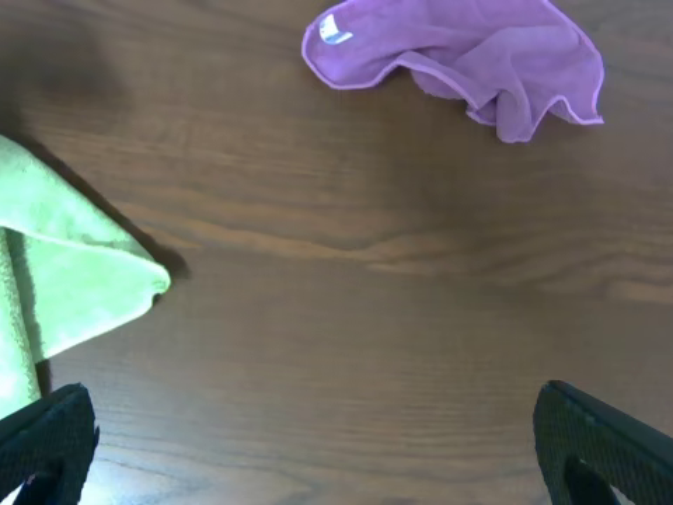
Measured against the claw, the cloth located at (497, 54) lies right.
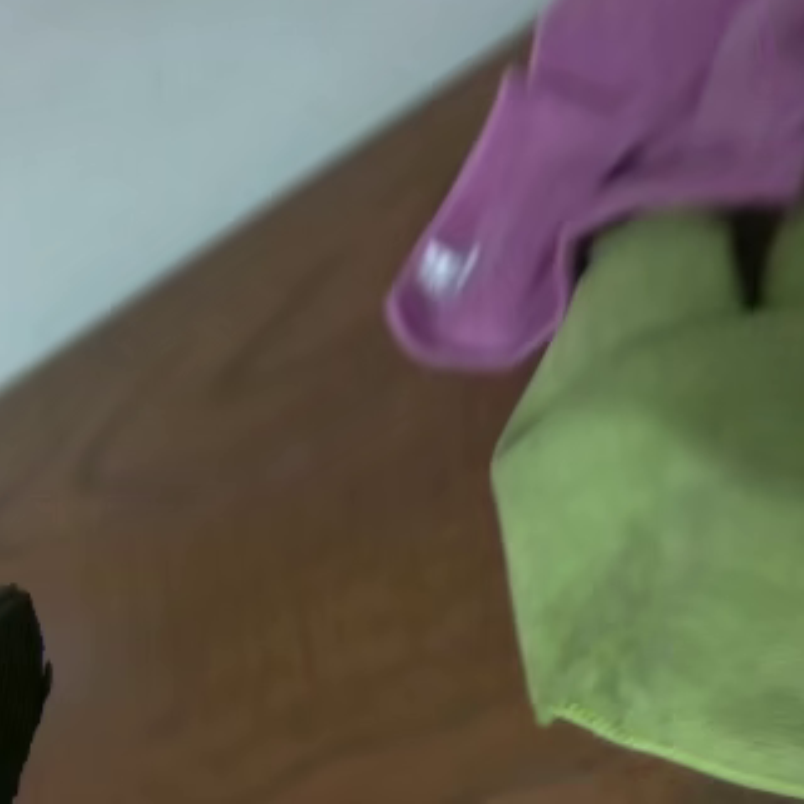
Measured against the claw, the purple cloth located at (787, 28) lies right.
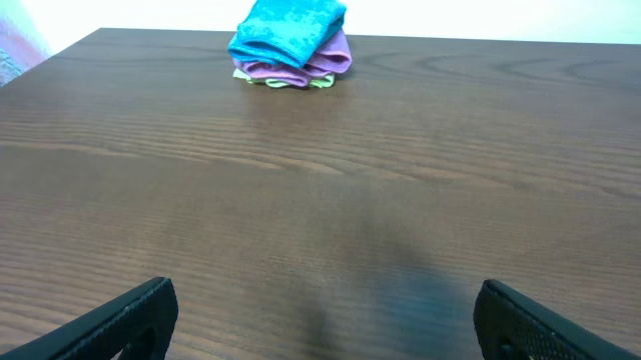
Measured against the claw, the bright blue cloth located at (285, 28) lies left.
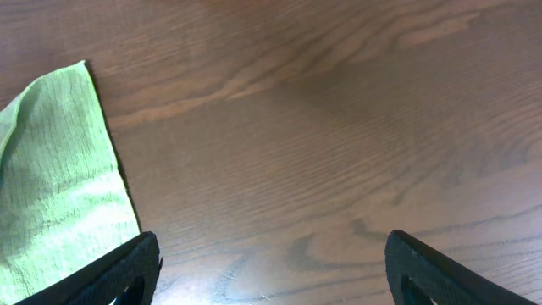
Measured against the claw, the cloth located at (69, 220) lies left.
